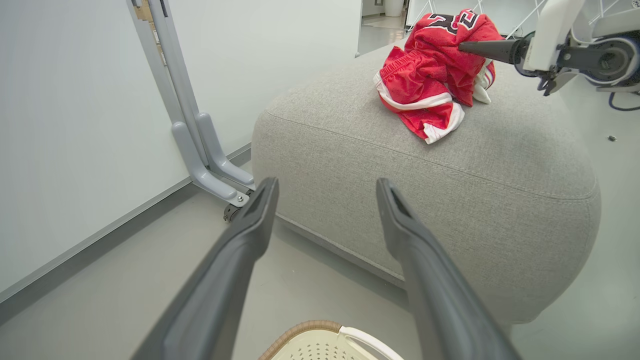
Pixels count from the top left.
The estimated depth of the white wall near x=74, y=124 from the camera is 44 cm.
Seen from the camera, of the spot at pixel x=235, y=229 and the grey metal stand leg near x=200, y=144 the further one is the grey metal stand leg near x=200, y=144.
Of the two, the spot at pixel x=197, y=158 and the spot at pixel x=425, y=49, the farther is the spot at pixel x=197, y=158.
The estimated distance from the grey metal stand leg near x=200, y=144 to the white wall near x=74, y=124 is 27 cm.
